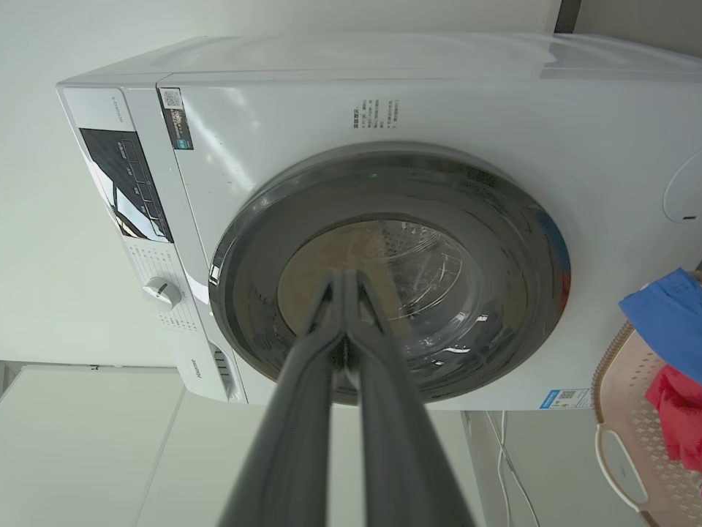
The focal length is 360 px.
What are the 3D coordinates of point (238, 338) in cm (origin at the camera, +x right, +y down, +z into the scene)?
(-17.2, 11.3, 54.1)

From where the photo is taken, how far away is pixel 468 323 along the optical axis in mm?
569

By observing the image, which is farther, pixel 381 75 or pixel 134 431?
pixel 134 431

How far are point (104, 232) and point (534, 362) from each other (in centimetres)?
127.8

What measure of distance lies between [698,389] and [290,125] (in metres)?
0.579

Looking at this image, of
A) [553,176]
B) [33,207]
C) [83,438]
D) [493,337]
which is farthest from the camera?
[83,438]

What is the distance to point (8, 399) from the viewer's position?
1454 millimetres

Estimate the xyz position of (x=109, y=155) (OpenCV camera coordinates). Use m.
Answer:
(-0.293, -0.131, 0.422)

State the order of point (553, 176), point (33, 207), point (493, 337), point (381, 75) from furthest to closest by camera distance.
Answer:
point (33, 207)
point (493, 337)
point (553, 176)
point (381, 75)

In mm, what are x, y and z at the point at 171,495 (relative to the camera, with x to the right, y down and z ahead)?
(-604, 781, 1180)

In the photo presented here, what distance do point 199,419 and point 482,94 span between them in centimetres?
148.8

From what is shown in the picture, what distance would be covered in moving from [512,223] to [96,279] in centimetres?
142.6

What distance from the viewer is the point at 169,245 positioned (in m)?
0.493

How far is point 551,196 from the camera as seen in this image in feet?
1.436

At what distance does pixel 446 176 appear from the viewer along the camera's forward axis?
37.3cm

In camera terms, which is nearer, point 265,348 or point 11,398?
point 265,348

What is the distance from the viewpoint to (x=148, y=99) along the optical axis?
1.217ft

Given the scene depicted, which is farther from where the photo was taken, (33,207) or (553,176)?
(33,207)

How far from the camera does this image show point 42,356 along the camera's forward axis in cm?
157.7

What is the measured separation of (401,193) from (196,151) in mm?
237

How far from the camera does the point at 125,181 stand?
1.444 feet

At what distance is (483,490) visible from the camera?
4.198 ft

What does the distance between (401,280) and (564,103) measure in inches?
12.33
